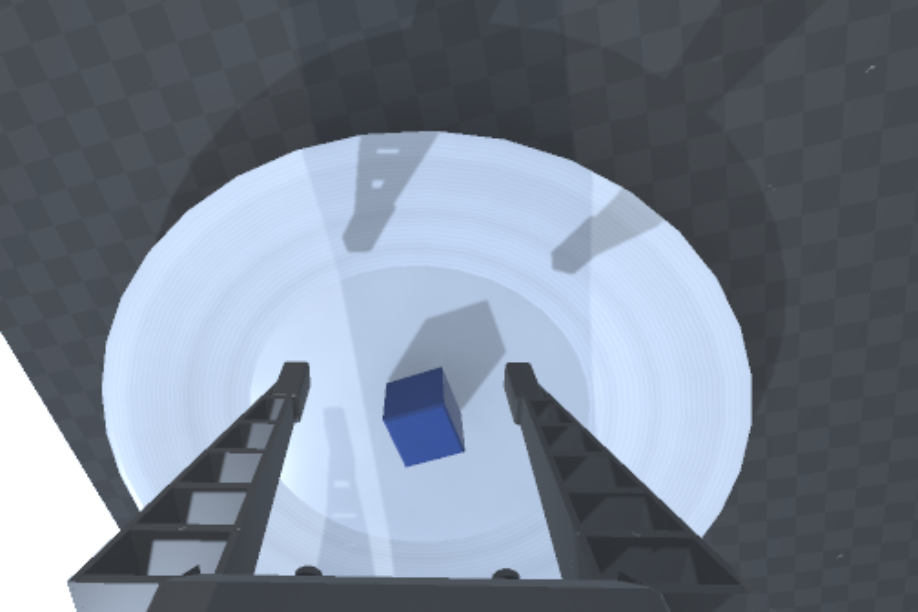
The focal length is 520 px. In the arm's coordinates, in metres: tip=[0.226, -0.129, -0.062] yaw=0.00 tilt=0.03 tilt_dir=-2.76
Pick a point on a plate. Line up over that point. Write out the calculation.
Plate: pixel (416, 299)
Spot straight below the gripper: (408, 328)
Gap right in the picture ~ 0.003 m
Gap up in the picture ~ 0.013 m
Picture right, in the arm's axes = (cos(yaw), sin(yaw)) = (cos(0.00), sin(0.00)) = (1.000, 0.000)
Picture up, in the arm's axes = (-sin(yaw), cos(yaw)) = (0.000, 1.000)
Move = gap right * picture right + gap up * picture up = 0.003 * (1.000, 0.000) + 0.013 * (0.000, 1.000) = (0.003, 0.013) m
New position = tip + move = (0.226, -0.129) + (0.003, 0.013) = (0.229, -0.116) m
Distance to move = sqrt(0.003**2 + 0.013**2) = 0.013 m
Already lined up (within 0.02 m)? 0.013 < 0.02, so yes
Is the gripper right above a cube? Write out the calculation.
Cube: pixel (423, 418)
Spot straight below the gripper: (408, 328)
Gap right in the picture ~ 0.006 m
Gap up in the picture ~ -0.024 m
Picture right, in the arm's axes = (cos(yaw), sin(yaw)) = (cos(0.00), sin(0.00)) = (1.000, 0.000)
Picture up, in the arm's axes = (-sin(yaw), cos(yaw)) = (0.000, 1.000)
Move = gap right * picture right + gap up * picture up = 0.006 * (1.000, 0.000) + (-0.024) * (0.000, 1.000) = (0.006, -0.024) m
New position = tip + move = (0.226, -0.129) + (0.006, -0.024) = (0.232, -0.153) m
Distance to move = sqrt(0.006**2 + (-0.024)**2) = 0.025 m
Lined up (within 0.02 m)? 0.025 >= 0.02, so no
